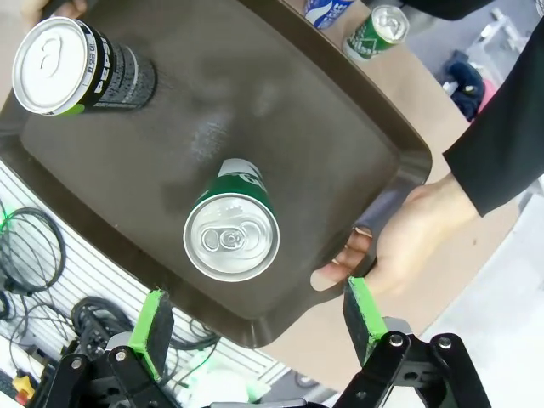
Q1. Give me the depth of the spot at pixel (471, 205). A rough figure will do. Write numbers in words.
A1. twenty-three centimetres

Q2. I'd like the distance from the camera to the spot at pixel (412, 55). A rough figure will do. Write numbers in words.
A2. forty-four centimetres

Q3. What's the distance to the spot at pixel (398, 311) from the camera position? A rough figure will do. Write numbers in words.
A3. fifty-seven centimetres

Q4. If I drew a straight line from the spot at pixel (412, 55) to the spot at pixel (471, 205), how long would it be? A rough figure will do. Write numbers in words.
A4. thirty-four centimetres

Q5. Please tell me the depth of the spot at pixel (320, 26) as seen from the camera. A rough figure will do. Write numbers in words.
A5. forty centimetres

